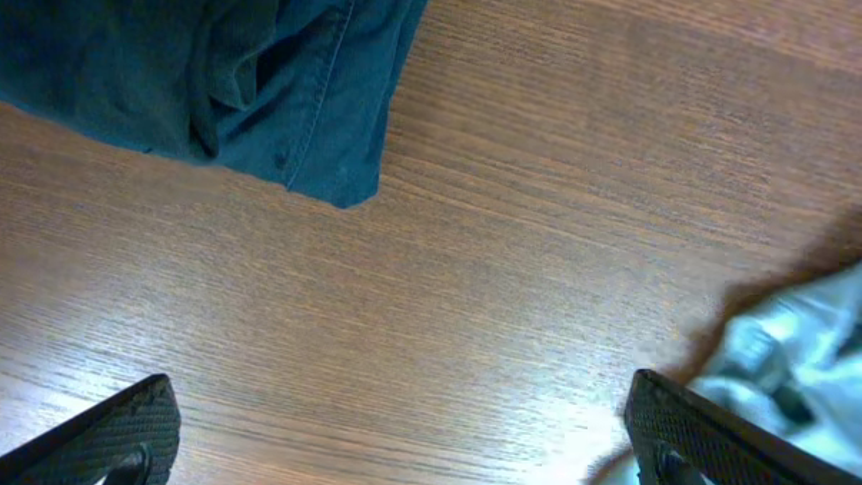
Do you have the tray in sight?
No.
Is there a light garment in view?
Yes.
